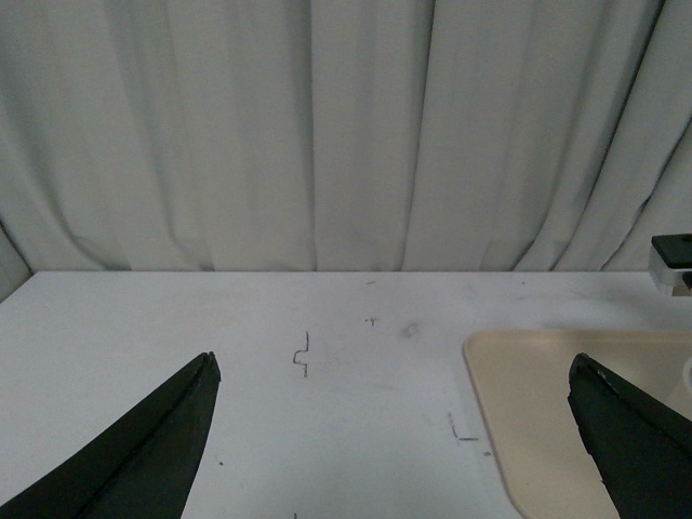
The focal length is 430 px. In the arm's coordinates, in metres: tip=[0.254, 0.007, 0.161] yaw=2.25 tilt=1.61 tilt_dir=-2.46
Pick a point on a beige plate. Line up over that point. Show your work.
Beige plate: at (520, 368)
Spot straight below the gripper: below the image
Gap right in the image ≈ 0.181 m
Gap up in the image ≈ 0.270 m
Image right, in the arm's axes = (cos(yaw), sin(yaw)) = (cos(2.25), sin(2.25)) = (-0.628, 0.778)
Image up, in the arm's axes = (-sin(yaw), cos(yaw)) = (-0.778, -0.628)
Move = gap right × image right + gap up × image up = 0.181 × (-0.628, 0.778) + 0.270 × (-0.778, -0.628) = (-0.324, -0.029) m
Goal = tip + move = (0.254, 0.007) + (-0.324, -0.029) = (-0.070, -0.022) m
Length of the move = √((-0.324)² + (-0.029)²) = 0.325 m
Already lined up (within 0.02 m)? 0.325 ≥ 0.02, so no
